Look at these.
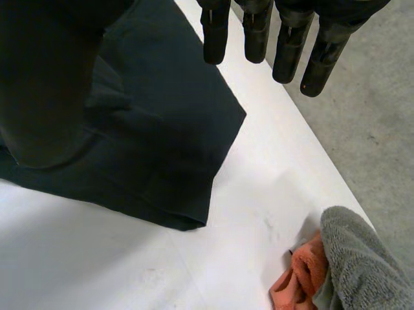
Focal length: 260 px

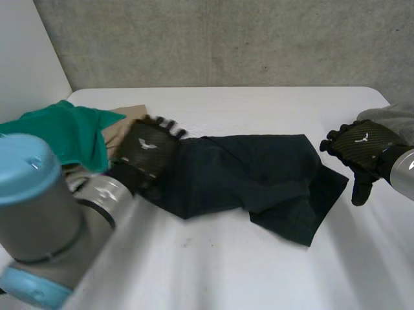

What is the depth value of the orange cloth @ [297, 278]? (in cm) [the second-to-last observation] approx. 32.0 cm
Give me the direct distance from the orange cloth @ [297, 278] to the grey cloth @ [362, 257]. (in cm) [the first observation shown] approx. 8.9 cm
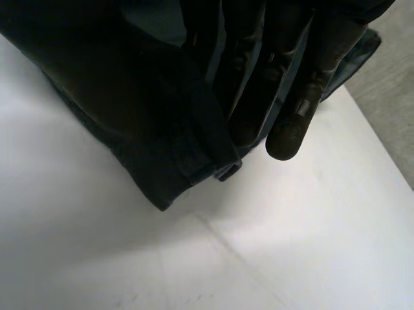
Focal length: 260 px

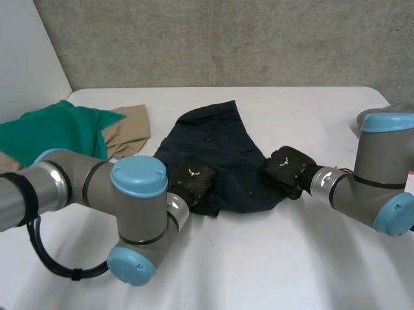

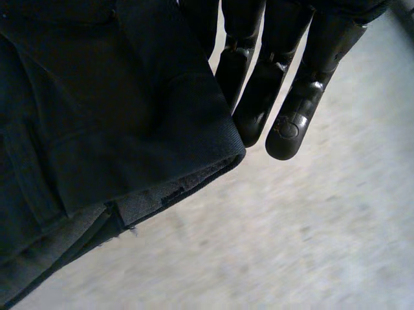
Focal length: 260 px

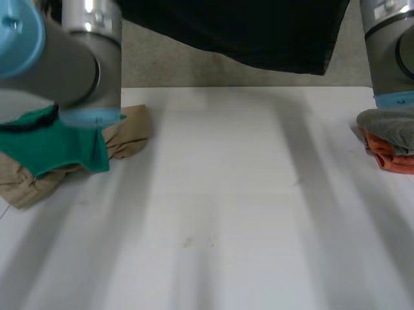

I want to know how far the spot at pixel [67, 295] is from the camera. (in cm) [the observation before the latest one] approx. 43.5 cm
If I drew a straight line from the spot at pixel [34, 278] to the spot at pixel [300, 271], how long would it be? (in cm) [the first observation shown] approx. 28.6 cm
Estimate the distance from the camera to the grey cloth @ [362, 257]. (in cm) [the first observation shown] approx. 26.3 cm
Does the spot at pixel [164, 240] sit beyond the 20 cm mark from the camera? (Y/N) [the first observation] Y
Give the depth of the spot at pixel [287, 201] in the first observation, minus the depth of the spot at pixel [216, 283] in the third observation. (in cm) 29.9 cm
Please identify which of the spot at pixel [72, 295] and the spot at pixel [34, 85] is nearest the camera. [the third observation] the spot at pixel [72, 295]
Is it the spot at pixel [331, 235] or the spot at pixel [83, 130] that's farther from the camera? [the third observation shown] the spot at pixel [331, 235]
